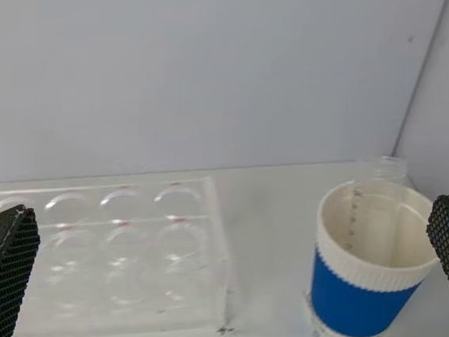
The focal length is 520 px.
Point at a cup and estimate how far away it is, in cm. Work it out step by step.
Location: (361, 290)
Opposite edges: (314, 257), (429, 270)
Span in pixels = √((429 − 314)² + (270 − 257)²) = 116 px
True span ≈ 6.6 cm
Depth = focal length × true span / span in pixels = 520 × 6.6 / 116 = 29.6 cm
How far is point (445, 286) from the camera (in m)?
0.39
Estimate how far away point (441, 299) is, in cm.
38.3
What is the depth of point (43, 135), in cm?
43.9
